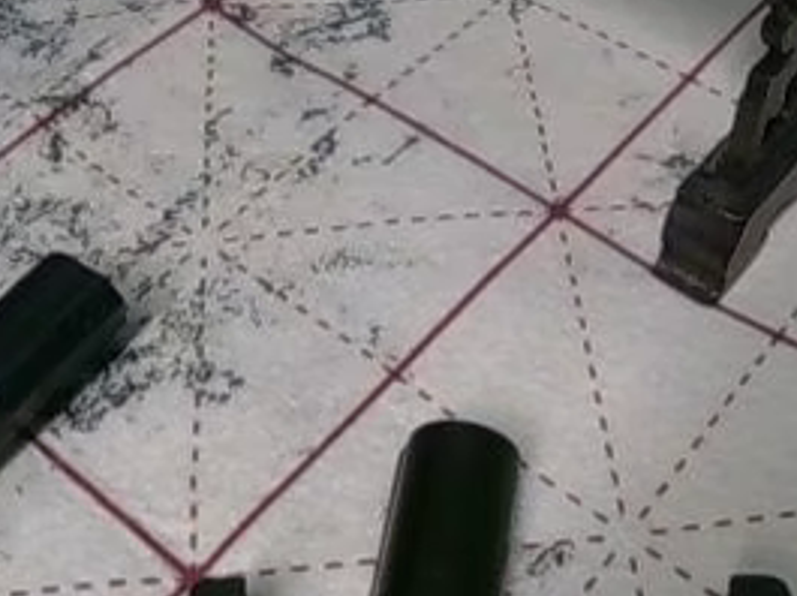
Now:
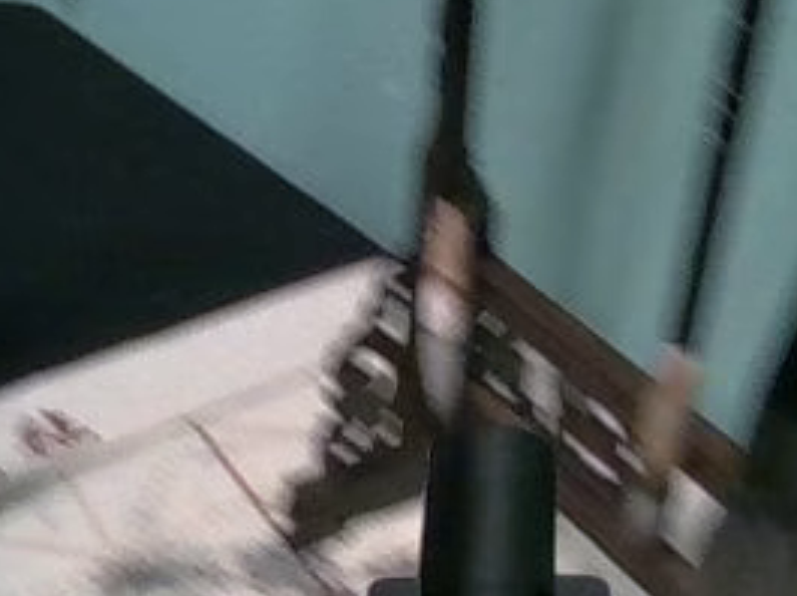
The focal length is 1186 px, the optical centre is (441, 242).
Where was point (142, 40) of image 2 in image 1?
out of view
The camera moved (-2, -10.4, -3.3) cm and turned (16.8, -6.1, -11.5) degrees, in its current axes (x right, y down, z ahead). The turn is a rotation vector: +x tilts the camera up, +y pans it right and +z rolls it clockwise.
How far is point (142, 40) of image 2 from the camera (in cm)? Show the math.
In image 1: out of view, so can't triangulate
Depth: about 70.1 cm
